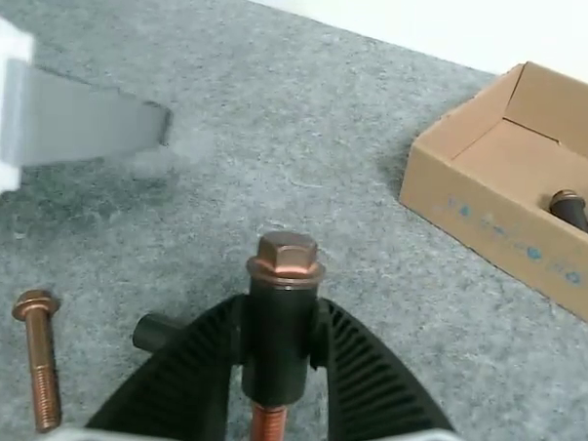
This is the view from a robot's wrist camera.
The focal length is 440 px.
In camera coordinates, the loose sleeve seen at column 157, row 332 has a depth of 22.3cm.
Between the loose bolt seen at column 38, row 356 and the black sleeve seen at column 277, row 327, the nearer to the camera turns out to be the black sleeve.
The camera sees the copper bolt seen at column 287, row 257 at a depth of 11.3cm.
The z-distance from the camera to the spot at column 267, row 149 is 34.3cm.
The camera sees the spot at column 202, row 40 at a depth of 46.9cm.
